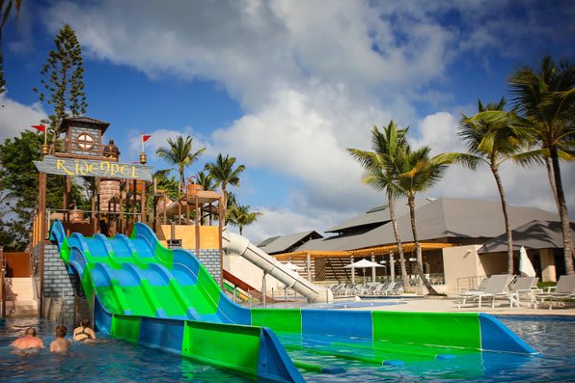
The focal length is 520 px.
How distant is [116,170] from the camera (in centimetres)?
2104

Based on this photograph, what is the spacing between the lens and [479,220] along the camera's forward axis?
35445 millimetres

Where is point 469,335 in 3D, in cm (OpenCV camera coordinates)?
(294, 233, 844)

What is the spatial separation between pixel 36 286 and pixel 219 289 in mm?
9234

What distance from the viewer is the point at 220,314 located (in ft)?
45.2

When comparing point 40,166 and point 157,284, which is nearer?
point 157,284

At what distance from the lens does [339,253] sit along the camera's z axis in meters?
37.2

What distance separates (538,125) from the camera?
1930 centimetres

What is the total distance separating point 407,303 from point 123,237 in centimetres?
1103

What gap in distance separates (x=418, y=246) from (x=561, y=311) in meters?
13.2

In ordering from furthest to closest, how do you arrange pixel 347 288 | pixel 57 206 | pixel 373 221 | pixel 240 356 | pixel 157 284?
pixel 373 221
pixel 57 206
pixel 347 288
pixel 157 284
pixel 240 356

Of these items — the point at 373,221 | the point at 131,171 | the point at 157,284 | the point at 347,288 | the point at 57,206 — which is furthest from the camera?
the point at 373,221

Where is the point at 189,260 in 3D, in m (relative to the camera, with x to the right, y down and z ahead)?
(-3.10, 2.20, 16.23)

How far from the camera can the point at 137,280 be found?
49.6 ft

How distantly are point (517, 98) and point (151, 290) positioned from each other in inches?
583

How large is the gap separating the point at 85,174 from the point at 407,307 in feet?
43.0

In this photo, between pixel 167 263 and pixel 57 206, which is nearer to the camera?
pixel 167 263

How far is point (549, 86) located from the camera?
19831mm

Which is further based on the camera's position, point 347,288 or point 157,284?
point 347,288

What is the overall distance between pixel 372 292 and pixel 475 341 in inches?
811

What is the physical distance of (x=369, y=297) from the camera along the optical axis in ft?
91.4

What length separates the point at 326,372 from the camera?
23.9 ft

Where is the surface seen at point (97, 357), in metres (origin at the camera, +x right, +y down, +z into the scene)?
(-3.39, 2.96, 9.07)
